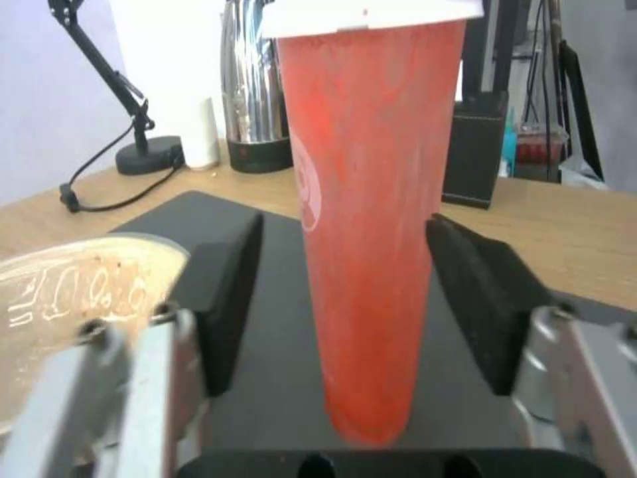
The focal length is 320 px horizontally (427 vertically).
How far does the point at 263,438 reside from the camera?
0.654ft

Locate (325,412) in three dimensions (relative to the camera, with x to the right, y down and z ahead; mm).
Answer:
(3, 86, 211)

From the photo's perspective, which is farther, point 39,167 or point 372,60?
point 39,167

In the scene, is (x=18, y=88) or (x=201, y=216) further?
(x=18, y=88)

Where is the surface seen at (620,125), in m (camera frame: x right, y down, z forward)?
(2.057, -0.581, 2.199)

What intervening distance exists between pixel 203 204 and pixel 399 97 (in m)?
0.434

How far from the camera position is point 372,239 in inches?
5.31

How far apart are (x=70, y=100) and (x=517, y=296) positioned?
117.2cm

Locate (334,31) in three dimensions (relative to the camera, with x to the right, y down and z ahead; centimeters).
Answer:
(0.4, -4.8, 9.9)

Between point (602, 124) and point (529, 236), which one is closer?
point (529, 236)

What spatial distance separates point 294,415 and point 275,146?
0.426m

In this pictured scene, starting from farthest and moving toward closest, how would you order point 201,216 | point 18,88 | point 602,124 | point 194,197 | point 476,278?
point 602,124 > point 18,88 > point 194,197 > point 201,216 > point 476,278

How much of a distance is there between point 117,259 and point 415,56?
24.0 cm

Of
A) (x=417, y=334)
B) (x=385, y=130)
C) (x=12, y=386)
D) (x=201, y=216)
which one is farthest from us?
(x=201, y=216)

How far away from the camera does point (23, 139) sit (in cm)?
87.5

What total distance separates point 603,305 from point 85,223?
0.619 metres

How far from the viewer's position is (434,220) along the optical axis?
0.134 metres

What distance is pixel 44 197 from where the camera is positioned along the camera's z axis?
0.567 meters

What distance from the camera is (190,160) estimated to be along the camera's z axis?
0.617 m

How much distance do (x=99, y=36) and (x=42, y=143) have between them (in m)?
0.280

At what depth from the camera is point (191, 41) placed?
79.3cm

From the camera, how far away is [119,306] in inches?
9.56

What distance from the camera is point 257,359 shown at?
249 millimetres
